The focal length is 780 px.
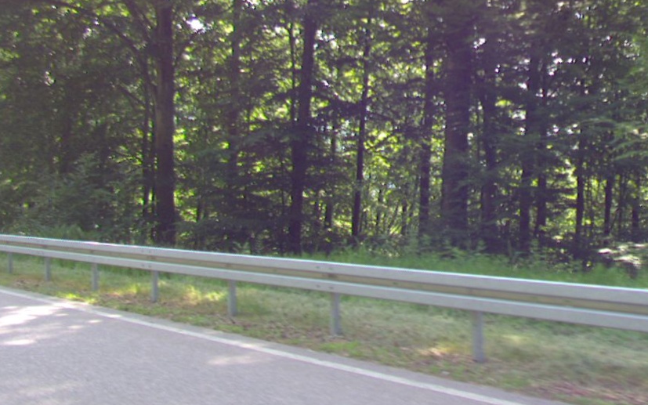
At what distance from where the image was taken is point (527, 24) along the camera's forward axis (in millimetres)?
18245

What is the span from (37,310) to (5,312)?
1.24 feet

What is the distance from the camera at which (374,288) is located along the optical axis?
769 centimetres

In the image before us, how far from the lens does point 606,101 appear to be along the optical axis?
19.2 meters

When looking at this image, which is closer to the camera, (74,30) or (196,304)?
(196,304)

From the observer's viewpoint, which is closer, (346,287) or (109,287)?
(346,287)

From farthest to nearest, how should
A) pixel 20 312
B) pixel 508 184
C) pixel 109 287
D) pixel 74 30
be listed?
1. pixel 74 30
2. pixel 508 184
3. pixel 109 287
4. pixel 20 312

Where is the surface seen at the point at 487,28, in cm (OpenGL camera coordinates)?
(411, 422, -1902)

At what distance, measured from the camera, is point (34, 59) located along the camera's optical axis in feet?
117

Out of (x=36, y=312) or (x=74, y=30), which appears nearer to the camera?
(x=36, y=312)

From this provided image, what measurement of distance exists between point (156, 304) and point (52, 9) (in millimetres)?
26602

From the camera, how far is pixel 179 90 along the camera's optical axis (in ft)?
125

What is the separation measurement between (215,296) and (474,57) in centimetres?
1165

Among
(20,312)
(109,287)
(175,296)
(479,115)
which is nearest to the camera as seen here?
(20,312)

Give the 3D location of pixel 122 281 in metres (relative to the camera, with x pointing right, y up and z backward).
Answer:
(-3.49, -1.36, -14.71)

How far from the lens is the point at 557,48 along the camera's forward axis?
21456mm

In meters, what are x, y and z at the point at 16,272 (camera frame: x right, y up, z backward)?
(-6.29, -1.39, -17.67)

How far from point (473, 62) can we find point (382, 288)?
45.9 ft

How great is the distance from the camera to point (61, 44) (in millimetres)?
39496

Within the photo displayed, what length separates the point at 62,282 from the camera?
1481 cm

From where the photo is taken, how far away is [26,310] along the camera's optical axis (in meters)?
11.2

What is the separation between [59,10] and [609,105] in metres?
27.4

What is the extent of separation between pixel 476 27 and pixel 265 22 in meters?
7.40
